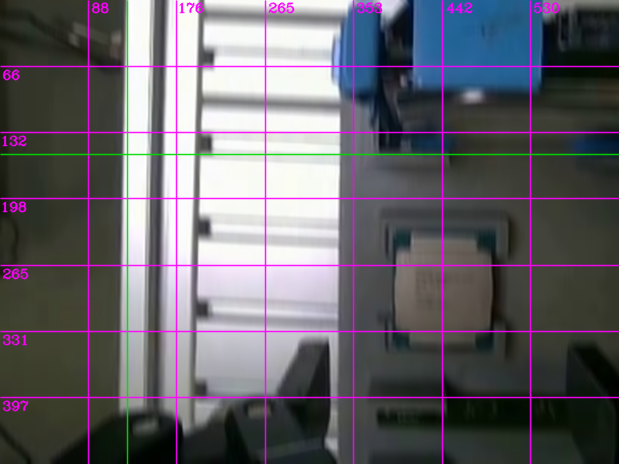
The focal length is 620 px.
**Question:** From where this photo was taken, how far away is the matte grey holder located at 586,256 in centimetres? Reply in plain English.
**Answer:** 28cm from the camera.

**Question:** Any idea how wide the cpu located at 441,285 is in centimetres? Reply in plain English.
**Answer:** I'd put it at 4cm.

